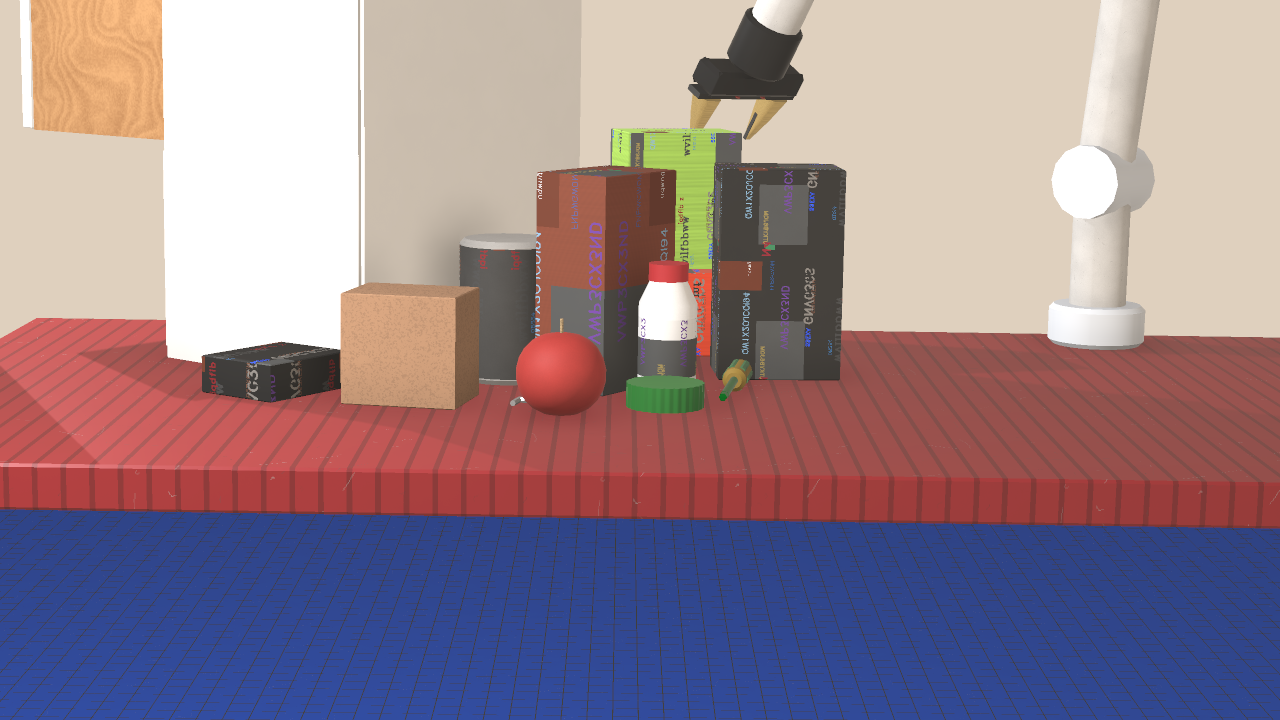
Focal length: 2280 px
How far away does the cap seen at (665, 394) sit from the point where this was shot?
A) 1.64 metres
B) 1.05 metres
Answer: A
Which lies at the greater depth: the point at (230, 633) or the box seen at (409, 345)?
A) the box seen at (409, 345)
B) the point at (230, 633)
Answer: B
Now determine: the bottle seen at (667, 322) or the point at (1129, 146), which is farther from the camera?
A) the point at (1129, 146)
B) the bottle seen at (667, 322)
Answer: A
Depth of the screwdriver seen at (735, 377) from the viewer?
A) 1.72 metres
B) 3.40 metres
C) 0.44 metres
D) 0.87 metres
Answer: A
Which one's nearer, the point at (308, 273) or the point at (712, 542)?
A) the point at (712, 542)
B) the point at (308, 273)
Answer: B
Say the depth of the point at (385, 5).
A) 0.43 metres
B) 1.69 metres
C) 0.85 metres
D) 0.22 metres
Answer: B
